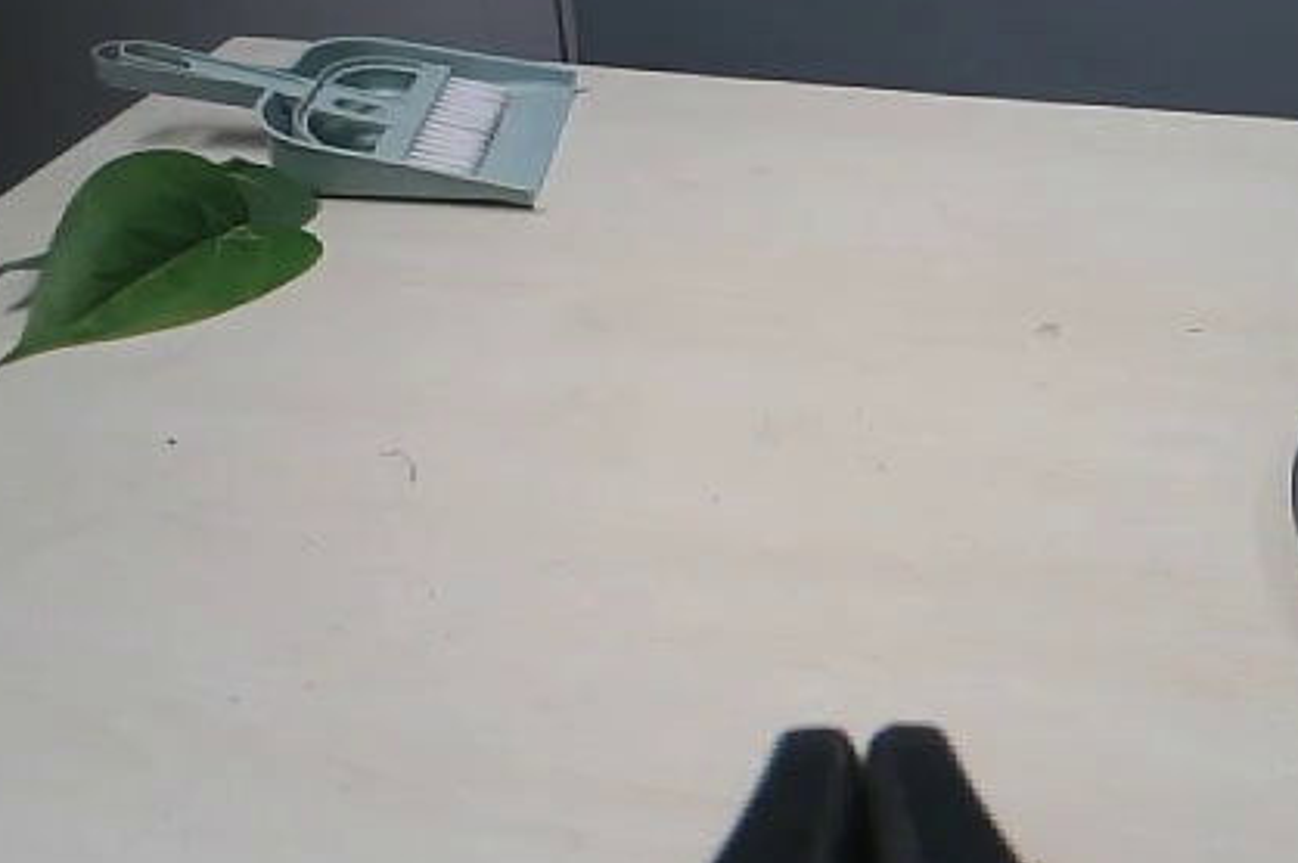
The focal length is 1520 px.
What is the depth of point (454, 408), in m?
0.477
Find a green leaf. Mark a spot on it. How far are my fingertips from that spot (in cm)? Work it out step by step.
Where the fingertips would meet: pixel (863, 844), depth ≈ 12.0 cm
Green leaf: pixel (277, 197), depth ≈ 58.6 cm
Ahead = object depth − fingertip depth = 58.6 − 12.0 = 46.6 cm
Right of the fingertips ≈ -21.7 cm
Down from the fingertips ≈ -12.4 cm
Distance = √(ahead² + right² + down²) = √(46.6² + (-21.7)² + (-12.4)²) = 52.9 cm
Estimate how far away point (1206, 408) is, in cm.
48.1
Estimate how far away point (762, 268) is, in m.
0.556
